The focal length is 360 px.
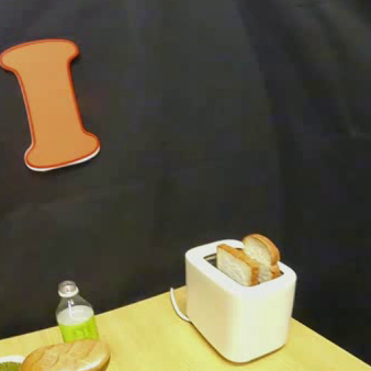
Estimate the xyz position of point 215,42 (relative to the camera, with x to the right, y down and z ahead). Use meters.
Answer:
(0.113, -0.419, 0.866)

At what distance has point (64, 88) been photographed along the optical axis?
68.5 centimetres

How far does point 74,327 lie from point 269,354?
0.33m

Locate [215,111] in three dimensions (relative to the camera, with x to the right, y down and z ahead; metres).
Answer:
(0.087, -0.208, 0.876)

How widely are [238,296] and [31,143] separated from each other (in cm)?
51.2

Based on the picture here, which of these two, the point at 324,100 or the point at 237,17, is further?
the point at 237,17

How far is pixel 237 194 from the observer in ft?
3.05

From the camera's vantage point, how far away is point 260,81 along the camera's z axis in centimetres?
94.8

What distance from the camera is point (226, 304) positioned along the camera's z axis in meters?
0.51

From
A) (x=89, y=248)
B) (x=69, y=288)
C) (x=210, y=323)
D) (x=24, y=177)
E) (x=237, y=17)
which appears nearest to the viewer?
(x=69, y=288)

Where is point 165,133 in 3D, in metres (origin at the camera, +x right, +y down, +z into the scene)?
(-0.042, -0.135, 0.811)

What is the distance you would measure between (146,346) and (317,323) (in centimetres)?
57.4

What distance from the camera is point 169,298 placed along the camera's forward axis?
0.78 meters

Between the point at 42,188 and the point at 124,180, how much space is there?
184 millimetres

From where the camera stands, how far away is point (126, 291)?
2.659 ft

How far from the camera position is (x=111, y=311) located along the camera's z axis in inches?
29.59

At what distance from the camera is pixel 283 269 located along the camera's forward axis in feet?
1.75

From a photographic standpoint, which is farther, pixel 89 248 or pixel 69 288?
pixel 89 248

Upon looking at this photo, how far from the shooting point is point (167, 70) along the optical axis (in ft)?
2.63

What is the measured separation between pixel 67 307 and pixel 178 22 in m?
0.77

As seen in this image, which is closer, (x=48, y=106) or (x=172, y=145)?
(x=48, y=106)

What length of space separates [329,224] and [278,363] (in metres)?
0.47

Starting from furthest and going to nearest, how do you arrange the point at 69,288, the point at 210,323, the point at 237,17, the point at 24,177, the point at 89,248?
the point at 237,17
the point at 89,248
the point at 24,177
the point at 210,323
the point at 69,288
